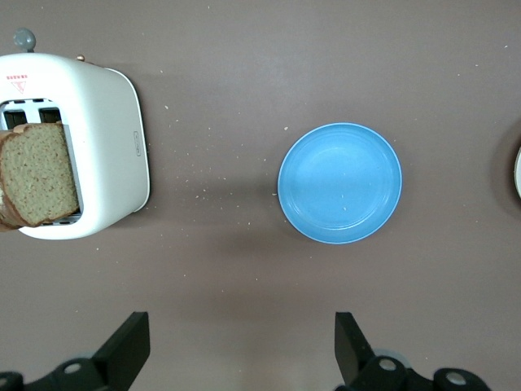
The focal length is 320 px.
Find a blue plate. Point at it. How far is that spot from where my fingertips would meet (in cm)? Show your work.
Where the fingertips would meet: at (243, 318), depth ≈ 16.4 cm
Blue plate: at (340, 173), depth ≈ 51.9 cm
Ahead = object depth - fingertip depth = 51.9 - 16.4 = 35.5 cm
Right of the fingertips ≈ 13.8 cm
Down from the fingertips ≈ -10.5 cm
Distance = √(ahead² + right² + down²) = √(35.5² + 13.8² + (-10.5)²) = 39.5 cm
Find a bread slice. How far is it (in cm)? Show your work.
Location: (37, 179)
Edges: (39, 124), (39, 225)
Apparent size = 225 - 124 = 101 px
Physical size ≈ 11.0 cm
Distance from the camera = focal length · physical size / apparent size = 320 · 11.0 / 101 = 34.9 cm
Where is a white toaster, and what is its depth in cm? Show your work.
Location: (44, 87)
Edges: (61, 57), (87, 235)
Apparent size = √((87 - 61)² + (235 - 57)²) = 180 px
Physical size ≈ 21.1 cm
Distance from the camera = focal length · physical size / apparent size = 320 · 21.1 / 180 = 37.5 cm
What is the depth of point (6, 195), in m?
0.304
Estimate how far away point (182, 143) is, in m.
0.522
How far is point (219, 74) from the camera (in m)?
0.494
